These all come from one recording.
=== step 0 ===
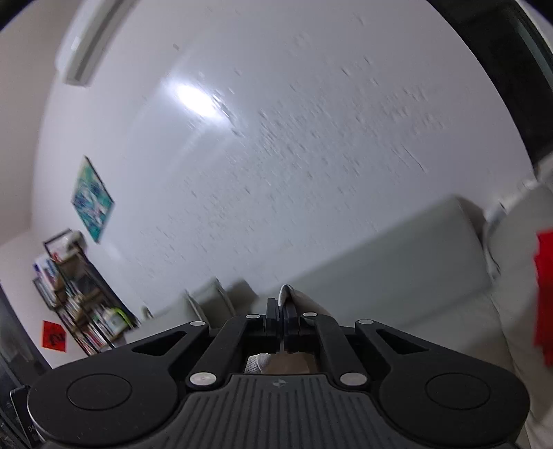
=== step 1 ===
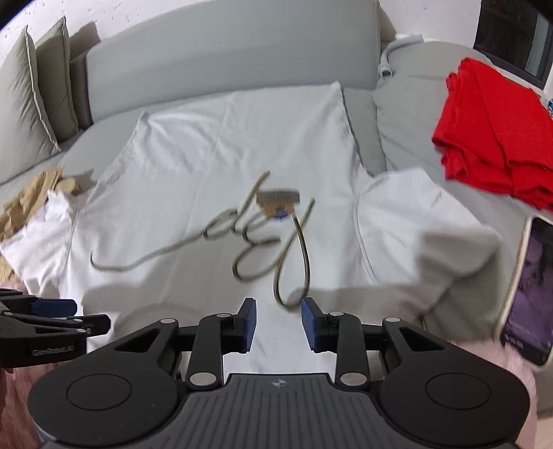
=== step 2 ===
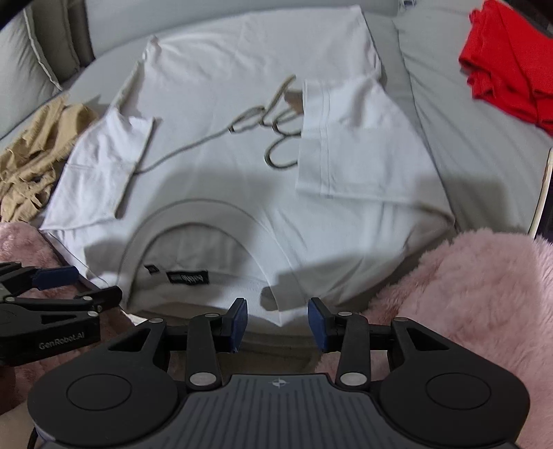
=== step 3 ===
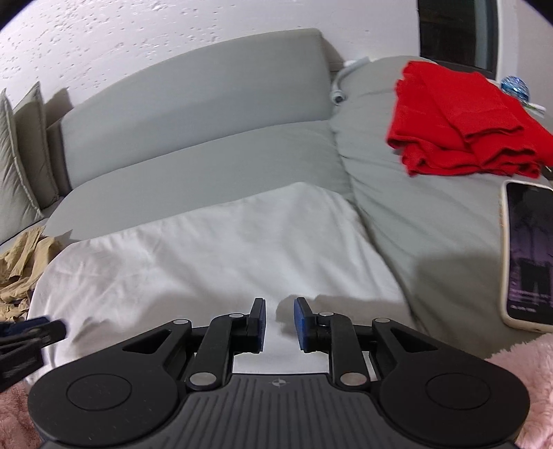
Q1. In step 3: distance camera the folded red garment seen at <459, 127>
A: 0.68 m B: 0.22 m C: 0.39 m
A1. B

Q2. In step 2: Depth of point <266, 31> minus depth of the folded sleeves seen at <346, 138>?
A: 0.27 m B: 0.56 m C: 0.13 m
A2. C

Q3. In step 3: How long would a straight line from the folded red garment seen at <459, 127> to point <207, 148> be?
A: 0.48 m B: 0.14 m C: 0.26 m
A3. A

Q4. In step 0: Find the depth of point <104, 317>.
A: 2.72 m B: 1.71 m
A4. B

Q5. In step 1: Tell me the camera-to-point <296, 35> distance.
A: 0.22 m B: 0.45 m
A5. B

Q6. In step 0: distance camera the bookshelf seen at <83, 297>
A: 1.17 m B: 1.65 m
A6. B

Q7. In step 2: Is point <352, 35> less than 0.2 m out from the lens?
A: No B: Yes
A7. A

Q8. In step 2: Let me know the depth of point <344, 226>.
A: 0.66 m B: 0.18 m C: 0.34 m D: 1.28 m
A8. B

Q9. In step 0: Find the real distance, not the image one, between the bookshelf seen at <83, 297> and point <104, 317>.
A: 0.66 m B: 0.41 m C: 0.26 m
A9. C

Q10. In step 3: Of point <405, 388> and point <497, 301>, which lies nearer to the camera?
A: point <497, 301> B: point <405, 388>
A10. B

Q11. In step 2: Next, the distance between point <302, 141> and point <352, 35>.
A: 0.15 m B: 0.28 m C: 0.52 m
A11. B

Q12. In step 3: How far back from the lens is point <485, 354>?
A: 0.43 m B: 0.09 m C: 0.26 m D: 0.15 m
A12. D

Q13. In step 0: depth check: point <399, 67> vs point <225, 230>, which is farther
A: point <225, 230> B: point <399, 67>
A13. A

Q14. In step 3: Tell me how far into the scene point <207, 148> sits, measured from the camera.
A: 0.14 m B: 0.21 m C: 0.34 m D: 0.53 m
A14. D

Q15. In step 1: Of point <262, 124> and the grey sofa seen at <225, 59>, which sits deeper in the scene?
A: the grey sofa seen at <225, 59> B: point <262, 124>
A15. A

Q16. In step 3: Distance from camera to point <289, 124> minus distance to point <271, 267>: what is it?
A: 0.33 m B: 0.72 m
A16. A

